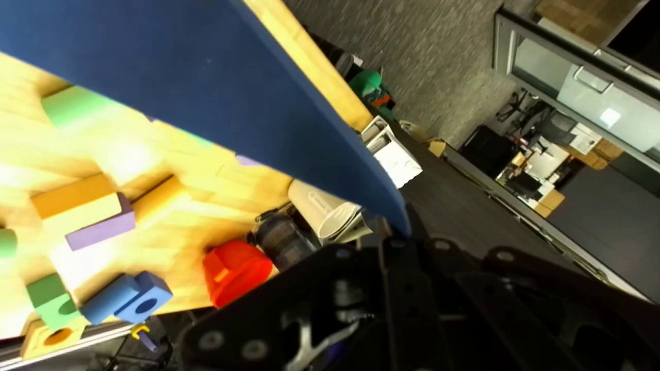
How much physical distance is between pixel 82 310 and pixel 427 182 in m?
1.031

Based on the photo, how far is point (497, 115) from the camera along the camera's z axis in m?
6.014

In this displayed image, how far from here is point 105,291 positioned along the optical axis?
0.598m

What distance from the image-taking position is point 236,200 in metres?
0.699

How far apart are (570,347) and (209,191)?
0.595 m

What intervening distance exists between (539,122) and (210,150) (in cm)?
537.0

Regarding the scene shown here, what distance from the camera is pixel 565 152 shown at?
4.607 m

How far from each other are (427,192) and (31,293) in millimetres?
1082

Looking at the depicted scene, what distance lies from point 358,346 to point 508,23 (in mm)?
4235

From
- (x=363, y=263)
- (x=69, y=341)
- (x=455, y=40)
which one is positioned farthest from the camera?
(x=455, y=40)

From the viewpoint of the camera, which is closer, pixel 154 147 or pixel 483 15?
pixel 154 147

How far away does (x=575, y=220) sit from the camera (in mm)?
4000

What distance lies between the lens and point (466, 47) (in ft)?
11.759

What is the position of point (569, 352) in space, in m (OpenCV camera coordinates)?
(0.047, 0.033, 0.074)

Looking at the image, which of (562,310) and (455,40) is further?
(455,40)

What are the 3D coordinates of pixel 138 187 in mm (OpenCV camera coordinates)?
(-260, 3, 515)

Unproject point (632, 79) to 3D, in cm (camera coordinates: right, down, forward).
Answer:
(225.6, -79.0, 282.5)

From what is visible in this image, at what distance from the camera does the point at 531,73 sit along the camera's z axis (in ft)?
13.914

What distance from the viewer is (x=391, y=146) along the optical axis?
842 mm

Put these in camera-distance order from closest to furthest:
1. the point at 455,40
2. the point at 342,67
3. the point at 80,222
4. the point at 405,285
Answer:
the point at 405,285 < the point at 80,222 < the point at 342,67 < the point at 455,40

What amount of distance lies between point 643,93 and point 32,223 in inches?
141.01

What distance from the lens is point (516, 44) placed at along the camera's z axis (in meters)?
4.001

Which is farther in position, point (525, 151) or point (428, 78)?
point (525, 151)
